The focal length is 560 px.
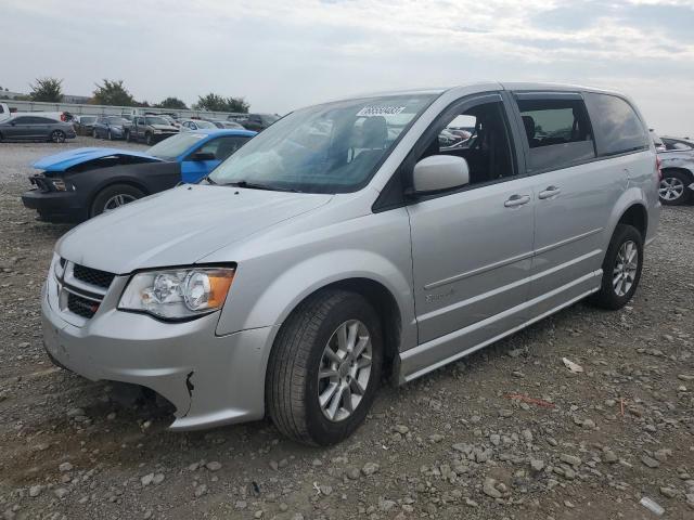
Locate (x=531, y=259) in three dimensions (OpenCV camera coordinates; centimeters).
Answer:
(119, 0, 362)

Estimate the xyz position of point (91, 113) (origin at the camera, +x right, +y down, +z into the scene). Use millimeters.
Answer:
(-21590, -12422, 47656)

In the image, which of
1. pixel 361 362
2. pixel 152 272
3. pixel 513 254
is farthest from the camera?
pixel 513 254

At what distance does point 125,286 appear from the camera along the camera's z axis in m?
2.40

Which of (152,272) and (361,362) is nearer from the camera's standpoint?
(152,272)

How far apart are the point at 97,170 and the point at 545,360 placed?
558 cm

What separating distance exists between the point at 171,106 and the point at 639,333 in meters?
73.0

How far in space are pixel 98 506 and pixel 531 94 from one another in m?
3.47

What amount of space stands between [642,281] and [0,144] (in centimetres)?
2787

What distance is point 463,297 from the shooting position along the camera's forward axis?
321cm

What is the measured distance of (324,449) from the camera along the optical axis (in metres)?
2.74

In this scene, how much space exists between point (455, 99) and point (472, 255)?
36.3 inches

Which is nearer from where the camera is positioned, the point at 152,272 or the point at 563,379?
the point at 152,272

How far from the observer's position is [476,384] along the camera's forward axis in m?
3.46

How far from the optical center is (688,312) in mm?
4855

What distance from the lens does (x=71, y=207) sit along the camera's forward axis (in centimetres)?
662

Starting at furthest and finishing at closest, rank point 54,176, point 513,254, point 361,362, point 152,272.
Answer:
point 54,176 → point 513,254 → point 361,362 → point 152,272

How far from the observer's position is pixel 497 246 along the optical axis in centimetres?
334

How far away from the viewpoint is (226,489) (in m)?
2.47

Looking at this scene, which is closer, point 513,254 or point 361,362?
point 361,362

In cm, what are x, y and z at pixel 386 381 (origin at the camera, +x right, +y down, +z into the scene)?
(24, 75, 345)

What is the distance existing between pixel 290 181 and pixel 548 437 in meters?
1.92

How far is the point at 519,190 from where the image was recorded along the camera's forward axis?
11.5 feet
